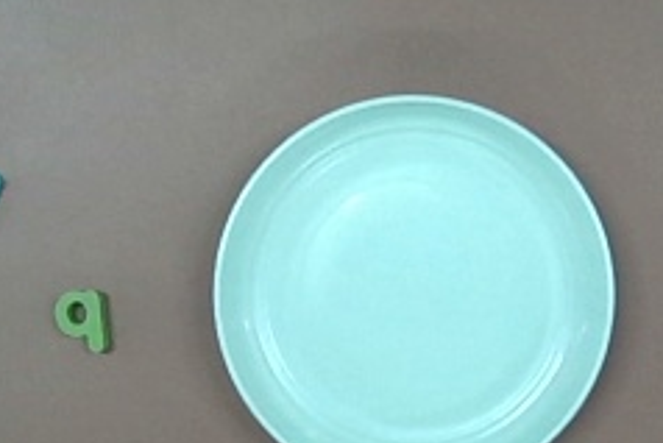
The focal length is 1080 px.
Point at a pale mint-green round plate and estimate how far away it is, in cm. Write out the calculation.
Location: (413, 285)
Opposite edges: (218, 256), (609, 334)
Size in the image = √((609 − 218)² + (334 − 256)²) = 399 px
Physical size ≈ 20.0 cm
Depth = focal length × physical size ÷ size in the image = 1080 × 20.0 ÷ 399 = 54.1 cm
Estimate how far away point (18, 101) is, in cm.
55.2
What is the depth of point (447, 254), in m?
0.554
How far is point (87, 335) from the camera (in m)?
0.565
